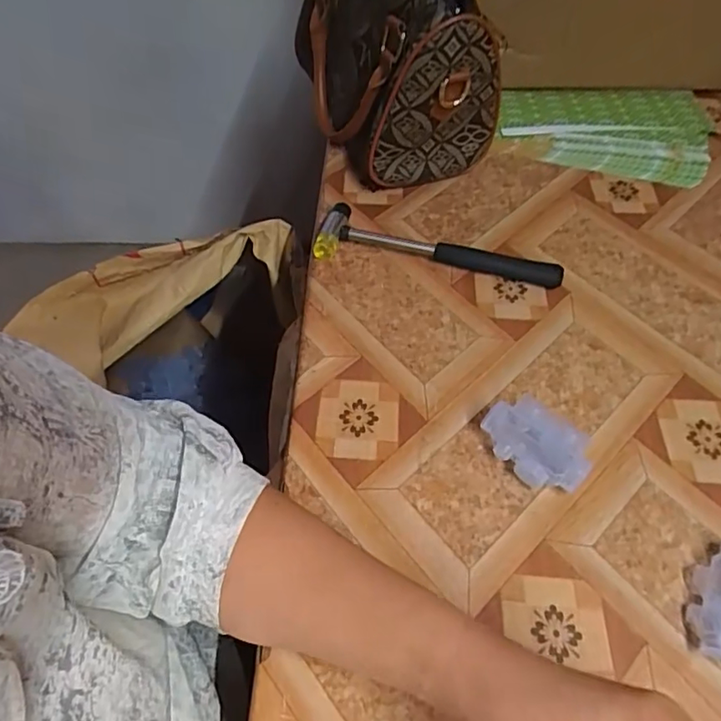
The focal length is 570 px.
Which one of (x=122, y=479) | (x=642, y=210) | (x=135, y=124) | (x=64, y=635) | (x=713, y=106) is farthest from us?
(x=135, y=124)

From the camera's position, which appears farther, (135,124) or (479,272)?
(135,124)

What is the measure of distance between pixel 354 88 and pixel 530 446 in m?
0.423

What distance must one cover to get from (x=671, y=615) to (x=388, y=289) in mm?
298

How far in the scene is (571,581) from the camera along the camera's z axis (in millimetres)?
351

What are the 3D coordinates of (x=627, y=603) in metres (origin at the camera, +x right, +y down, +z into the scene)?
(0.153, 0.141, 0.344)

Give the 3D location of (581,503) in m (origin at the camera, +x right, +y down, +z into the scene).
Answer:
(0.141, 0.092, 0.379)

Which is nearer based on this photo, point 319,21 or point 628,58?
point 319,21

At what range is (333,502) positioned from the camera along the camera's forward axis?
14.78 inches

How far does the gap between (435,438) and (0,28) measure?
3.658 ft

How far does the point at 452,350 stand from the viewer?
1.488 feet

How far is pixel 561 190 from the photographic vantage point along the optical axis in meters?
0.576

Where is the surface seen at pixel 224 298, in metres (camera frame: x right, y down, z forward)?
(-0.280, -0.126, 1.136)

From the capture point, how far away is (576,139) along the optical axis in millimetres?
613

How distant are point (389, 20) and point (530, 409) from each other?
0.363 metres

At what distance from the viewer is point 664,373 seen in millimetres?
443

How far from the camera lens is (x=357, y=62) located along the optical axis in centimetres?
56.4

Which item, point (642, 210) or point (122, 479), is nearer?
point (122, 479)

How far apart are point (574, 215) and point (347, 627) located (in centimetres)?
43.6

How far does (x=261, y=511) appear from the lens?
12.25 inches

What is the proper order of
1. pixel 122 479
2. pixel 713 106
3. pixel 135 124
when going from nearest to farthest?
pixel 122 479 → pixel 713 106 → pixel 135 124

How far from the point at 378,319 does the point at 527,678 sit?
288 mm

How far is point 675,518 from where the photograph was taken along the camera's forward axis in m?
0.378
